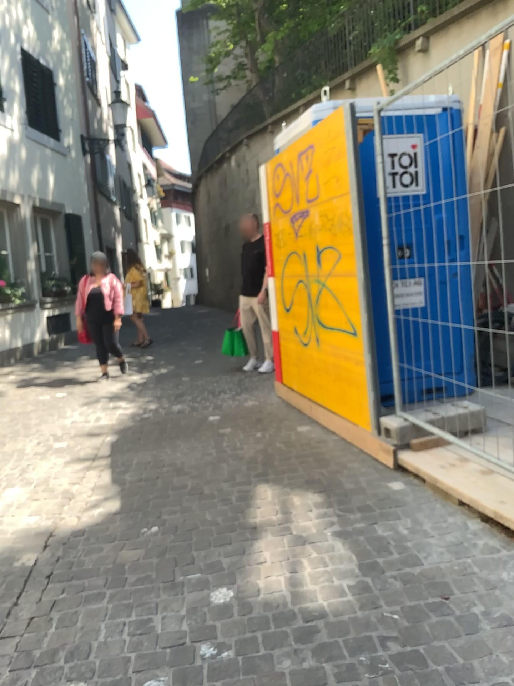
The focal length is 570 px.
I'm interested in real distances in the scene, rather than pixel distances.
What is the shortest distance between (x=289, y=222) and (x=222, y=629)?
327 centimetres

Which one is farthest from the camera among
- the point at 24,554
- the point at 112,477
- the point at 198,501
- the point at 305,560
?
the point at 112,477

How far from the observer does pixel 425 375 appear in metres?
4.45

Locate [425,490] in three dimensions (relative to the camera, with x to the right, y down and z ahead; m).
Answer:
(0.89, 0.79, 3.02)

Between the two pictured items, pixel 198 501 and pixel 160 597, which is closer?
pixel 160 597

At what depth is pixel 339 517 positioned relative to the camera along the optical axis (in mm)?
2834

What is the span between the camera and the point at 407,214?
14.0ft

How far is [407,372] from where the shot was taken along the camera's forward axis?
443 centimetres

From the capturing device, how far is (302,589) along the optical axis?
226 cm

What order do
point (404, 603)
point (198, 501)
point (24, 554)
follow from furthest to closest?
point (198, 501), point (24, 554), point (404, 603)

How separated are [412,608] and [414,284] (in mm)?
2754

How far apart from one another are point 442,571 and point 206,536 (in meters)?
1.11

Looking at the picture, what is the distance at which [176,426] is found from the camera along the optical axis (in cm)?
473

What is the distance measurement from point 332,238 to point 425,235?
0.88 meters

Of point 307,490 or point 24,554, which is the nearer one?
point 24,554

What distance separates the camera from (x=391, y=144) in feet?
13.8

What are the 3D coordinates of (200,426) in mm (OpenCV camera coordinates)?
(-466, 691, 4652)

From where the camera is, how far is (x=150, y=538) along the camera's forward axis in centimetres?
281

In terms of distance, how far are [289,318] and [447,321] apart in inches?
50.9

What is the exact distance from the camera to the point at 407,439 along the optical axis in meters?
3.46

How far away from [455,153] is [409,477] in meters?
2.49

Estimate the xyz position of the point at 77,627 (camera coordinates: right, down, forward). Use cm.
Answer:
(-68, 108, 215)

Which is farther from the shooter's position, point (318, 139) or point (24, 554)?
point (318, 139)
